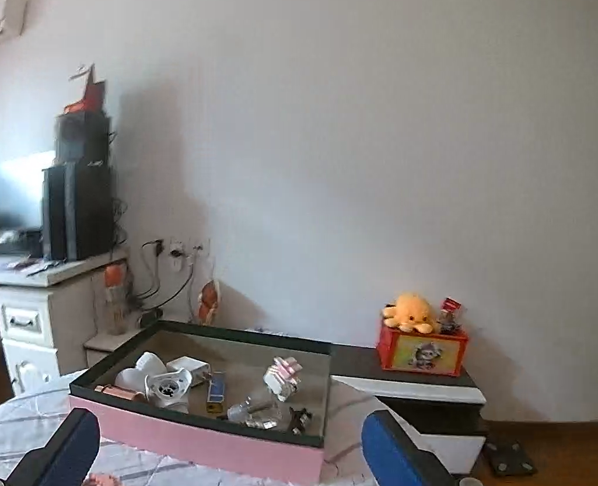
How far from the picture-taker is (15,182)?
4.144 feet

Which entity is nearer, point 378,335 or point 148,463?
point 148,463

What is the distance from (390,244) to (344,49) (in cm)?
81.5

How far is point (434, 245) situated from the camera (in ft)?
4.511

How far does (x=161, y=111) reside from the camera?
1375mm

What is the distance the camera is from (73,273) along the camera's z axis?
3.408 ft

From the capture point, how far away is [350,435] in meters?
0.366

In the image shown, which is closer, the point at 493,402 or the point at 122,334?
the point at 122,334

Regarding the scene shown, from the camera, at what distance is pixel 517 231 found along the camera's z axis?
53.17 inches

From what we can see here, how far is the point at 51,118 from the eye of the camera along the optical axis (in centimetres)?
139.7

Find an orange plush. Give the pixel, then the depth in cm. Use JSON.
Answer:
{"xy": [410, 312], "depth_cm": 121.0}

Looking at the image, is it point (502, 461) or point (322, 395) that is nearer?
point (322, 395)

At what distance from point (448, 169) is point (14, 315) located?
1696 mm

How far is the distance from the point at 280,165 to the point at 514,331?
122.8 cm

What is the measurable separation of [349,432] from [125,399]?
0.832ft

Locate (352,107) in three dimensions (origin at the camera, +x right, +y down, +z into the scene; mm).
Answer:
(225, -540, 1349)

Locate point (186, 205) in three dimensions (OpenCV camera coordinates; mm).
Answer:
(-443, -160, 1404)

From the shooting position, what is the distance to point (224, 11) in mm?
1331
